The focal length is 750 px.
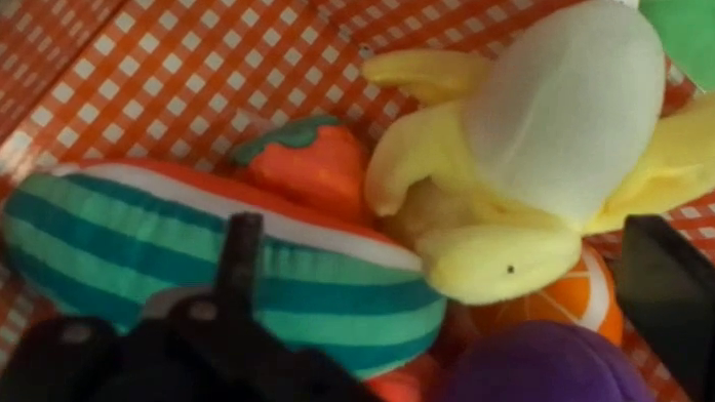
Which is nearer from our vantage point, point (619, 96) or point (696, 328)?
point (696, 328)

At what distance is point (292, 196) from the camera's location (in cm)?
22.2

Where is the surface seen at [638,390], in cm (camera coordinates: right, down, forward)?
(7.5, 5.1, 21.4)

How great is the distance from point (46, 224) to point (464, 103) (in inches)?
4.71

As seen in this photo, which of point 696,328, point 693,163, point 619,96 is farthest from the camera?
point 693,163

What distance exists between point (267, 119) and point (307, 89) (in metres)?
0.019

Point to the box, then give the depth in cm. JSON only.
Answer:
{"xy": [206, 29], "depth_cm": 25.5}

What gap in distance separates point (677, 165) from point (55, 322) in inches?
6.50

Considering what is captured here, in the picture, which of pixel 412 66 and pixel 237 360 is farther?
pixel 412 66

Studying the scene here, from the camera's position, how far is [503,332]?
232 millimetres

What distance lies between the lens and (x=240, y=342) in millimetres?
111

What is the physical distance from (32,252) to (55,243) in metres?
0.012

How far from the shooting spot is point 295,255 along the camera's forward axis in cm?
18.5

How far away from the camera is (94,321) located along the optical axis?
0.370ft

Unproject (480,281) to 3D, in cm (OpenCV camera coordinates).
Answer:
(2.8, 1.9, 18.1)

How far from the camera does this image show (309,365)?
99 mm

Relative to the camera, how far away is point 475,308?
26.4cm

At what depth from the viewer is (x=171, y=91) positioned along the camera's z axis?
0.828 ft
